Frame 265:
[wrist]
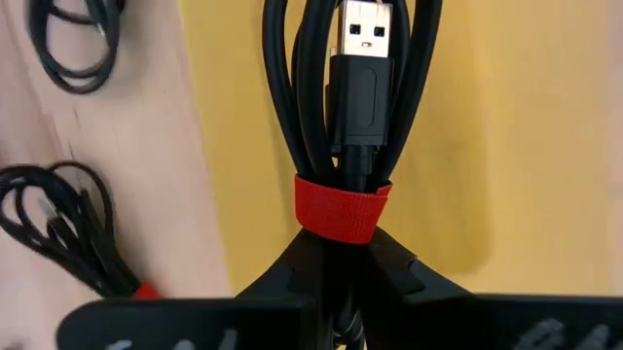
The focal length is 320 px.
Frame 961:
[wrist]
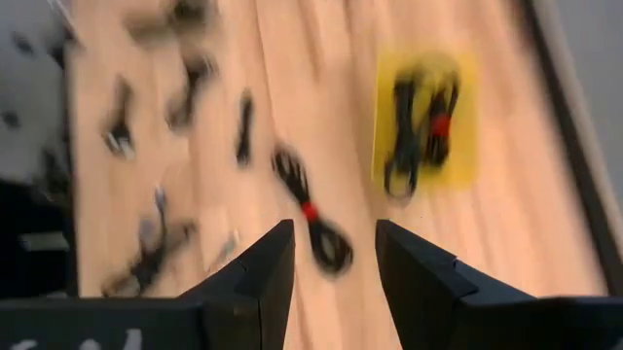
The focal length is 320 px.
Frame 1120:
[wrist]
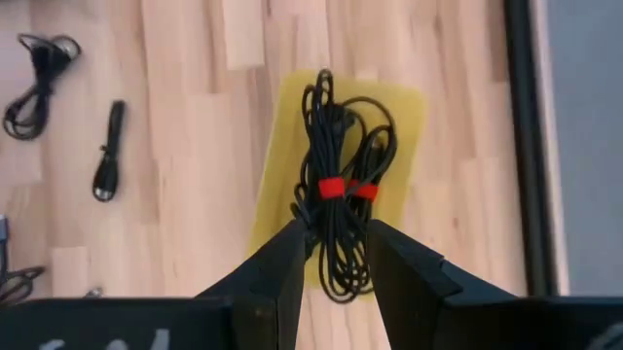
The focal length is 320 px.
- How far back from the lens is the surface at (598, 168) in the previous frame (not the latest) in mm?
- 414 millimeters
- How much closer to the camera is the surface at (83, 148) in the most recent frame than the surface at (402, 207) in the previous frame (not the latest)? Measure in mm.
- 79 millimeters
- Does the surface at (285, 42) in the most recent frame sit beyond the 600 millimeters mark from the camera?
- no
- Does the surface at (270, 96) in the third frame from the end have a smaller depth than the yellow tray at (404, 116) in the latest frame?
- yes
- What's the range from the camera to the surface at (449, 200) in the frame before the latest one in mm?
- 436 millimeters
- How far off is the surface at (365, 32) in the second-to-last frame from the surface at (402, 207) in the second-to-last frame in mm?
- 272 millimeters
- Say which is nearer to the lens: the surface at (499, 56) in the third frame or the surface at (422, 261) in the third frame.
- the surface at (422, 261) in the third frame
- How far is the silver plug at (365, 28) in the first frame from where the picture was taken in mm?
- 78 millimeters
